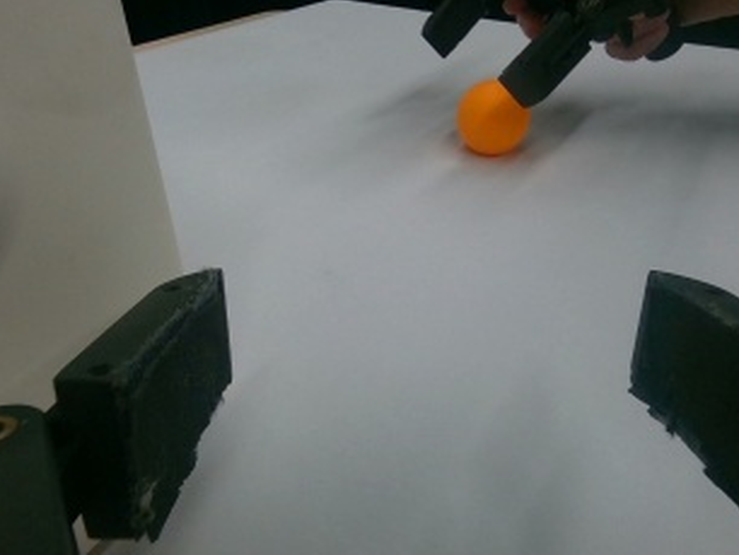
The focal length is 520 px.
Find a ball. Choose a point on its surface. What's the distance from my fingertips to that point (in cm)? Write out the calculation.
Where the fingertips would meet: at (434, 295), depth ≈ 11.2 cm
Ball: at (493, 117), depth ≈ 27.5 cm
Ahead = object depth − fingertip depth = 27.5 − 11.2 = 16.3 cm
Right of the fingertips ≈ 4.7 cm
Down from the fingertips ≈ -8.4 cm
Distance = √(ahead² + right² + down²) = √(16.3² + 4.7² + (-8.4)²) = 18.9 cm
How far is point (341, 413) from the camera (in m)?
0.154
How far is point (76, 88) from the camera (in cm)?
9.0
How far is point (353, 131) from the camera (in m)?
0.330
